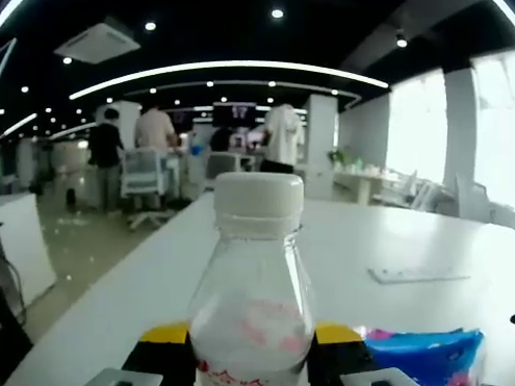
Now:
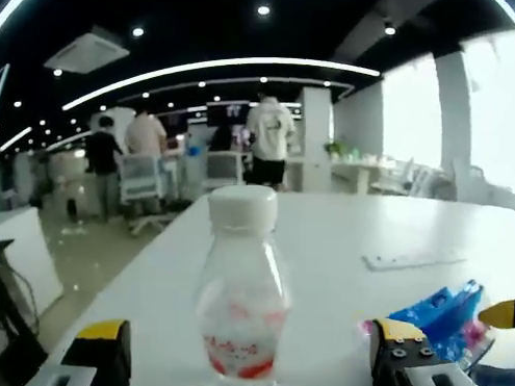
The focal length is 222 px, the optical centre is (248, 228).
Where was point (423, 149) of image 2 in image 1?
[426, 163]
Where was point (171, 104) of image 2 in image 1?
[177, 101]
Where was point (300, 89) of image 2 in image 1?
[307, 96]
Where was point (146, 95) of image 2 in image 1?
[153, 90]
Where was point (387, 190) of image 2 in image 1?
[388, 202]
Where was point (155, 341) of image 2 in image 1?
hidden
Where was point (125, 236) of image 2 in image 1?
[122, 230]
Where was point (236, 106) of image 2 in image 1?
[243, 108]
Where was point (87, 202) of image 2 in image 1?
[87, 193]
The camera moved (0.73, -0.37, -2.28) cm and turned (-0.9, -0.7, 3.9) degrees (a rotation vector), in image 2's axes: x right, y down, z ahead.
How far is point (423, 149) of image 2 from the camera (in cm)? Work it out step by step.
Match in image 1: (426, 163)
Lens distortion: too large to triangulate
Depth by eye ≈ 242.0 cm
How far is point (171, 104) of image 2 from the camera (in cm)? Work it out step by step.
Match in image 1: (177, 101)
Lens distortion: too large to triangulate
Depth by eye ≈ 481.6 cm
